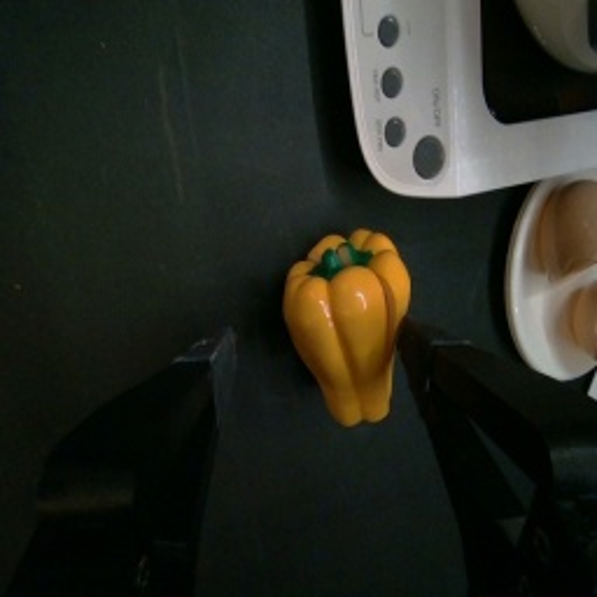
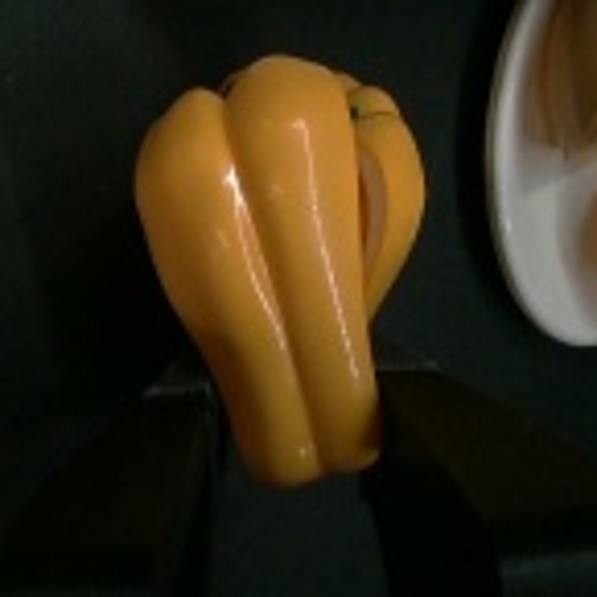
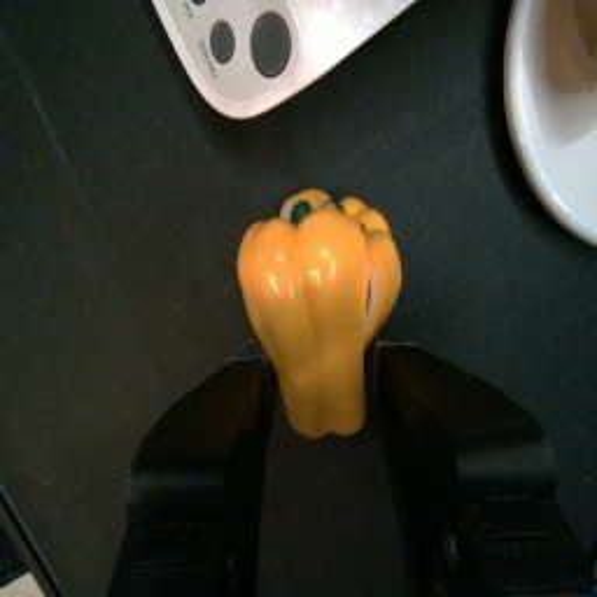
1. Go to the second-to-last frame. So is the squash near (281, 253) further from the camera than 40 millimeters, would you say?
yes
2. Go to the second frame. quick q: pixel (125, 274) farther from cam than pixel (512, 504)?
yes
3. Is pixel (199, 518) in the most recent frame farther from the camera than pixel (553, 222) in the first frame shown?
no
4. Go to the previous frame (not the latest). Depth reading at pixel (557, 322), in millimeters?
205 millimeters
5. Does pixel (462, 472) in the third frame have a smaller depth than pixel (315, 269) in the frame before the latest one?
yes
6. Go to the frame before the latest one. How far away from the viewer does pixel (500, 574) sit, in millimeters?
73 millimeters
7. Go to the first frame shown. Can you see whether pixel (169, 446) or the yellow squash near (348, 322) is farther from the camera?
the yellow squash near (348, 322)
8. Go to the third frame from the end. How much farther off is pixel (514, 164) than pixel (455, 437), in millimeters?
53 millimeters
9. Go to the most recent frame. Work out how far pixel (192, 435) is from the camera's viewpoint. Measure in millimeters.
76 millimeters
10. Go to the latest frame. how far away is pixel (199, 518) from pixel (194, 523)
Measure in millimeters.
1 millimeter
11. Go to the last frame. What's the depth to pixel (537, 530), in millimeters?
67 millimeters
